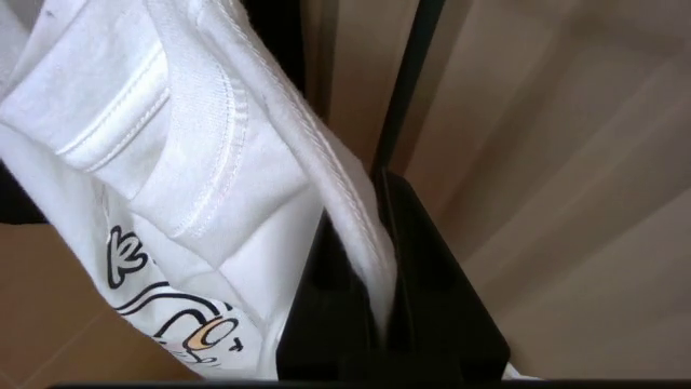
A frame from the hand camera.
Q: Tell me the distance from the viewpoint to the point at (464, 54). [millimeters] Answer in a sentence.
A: Measured from the camera, the point at (464, 54) is 545 mm away.
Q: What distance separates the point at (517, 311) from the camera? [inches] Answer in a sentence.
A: The point at (517, 311) is at a depth of 35.5 in.
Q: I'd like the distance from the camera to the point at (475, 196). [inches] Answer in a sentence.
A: From the viewpoint of this photo, the point at (475, 196) is 29.4 in away.
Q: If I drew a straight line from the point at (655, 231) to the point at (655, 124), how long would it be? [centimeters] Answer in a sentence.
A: From the point at (655, 231) to the point at (655, 124) it is 20.7 cm.
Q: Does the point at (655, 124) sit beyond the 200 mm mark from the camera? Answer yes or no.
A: Yes
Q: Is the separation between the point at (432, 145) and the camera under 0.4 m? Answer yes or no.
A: No
